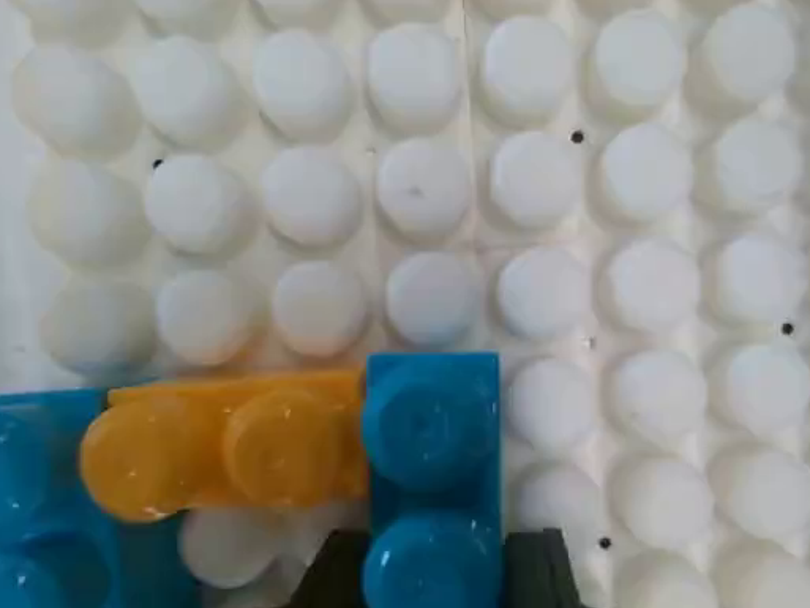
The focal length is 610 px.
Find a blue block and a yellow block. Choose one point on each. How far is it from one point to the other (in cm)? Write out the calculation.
Blue block: pixel (433, 408), depth ≈ 12.3 cm
Yellow block: pixel (270, 441), depth ≈ 12.9 cm
Offset across the image ≈ 3.6 cm
Depth offset = 12.9 − 12.3 = 0.6 cm
Distance = √(offset across the image² + depth offset²) = √(3.6² + 0.6²) = 3.6 cm
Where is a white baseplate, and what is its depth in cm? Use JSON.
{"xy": [635, 202], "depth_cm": 17.2}
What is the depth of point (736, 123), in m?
0.17
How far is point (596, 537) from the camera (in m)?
0.18
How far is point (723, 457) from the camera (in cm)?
18.4
